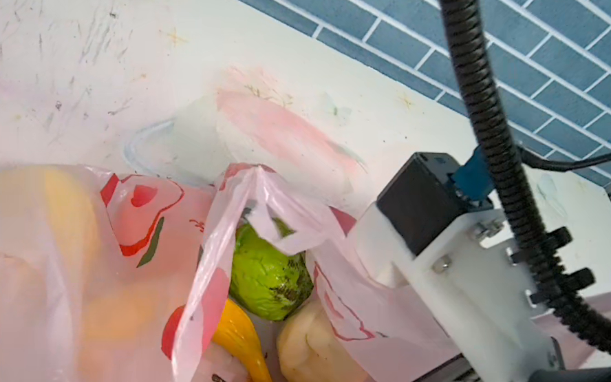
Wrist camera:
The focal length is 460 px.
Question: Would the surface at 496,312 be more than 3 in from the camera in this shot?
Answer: Yep

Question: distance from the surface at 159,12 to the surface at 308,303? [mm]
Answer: In the real scene, the surface at 159,12 and the surface at 308,303 are separated by 362 mm, point to point.

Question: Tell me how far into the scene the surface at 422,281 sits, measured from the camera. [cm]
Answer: The surface at 422,281 appears at a camera distance of 15.9 cm.

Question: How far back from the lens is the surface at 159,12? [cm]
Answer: Along the camera's viewing axis, the surface at 159,12 is 50.9 cm out.

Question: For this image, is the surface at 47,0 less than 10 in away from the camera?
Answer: Nope

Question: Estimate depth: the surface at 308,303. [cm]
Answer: In camera coordinates, the surface at 308,303 has a depth of 28.0 cm.

